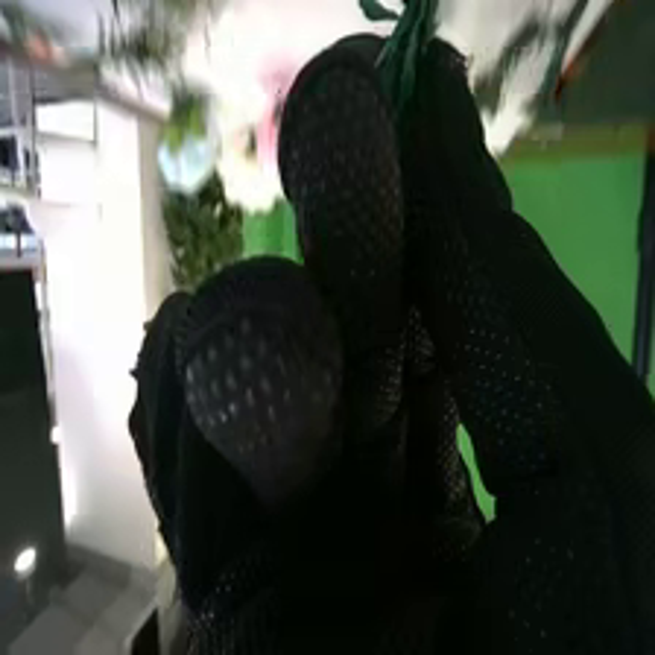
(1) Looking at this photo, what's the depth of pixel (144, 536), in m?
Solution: 3.035 metres
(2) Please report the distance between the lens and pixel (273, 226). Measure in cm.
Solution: 146.2 centimetres
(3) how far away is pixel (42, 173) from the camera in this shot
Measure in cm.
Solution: 267.7 centimetres
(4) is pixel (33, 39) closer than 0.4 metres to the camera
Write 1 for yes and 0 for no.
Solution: 1
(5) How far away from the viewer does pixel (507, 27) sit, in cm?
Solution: 17.6 centimetres
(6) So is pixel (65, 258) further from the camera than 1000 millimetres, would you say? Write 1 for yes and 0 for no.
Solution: 1
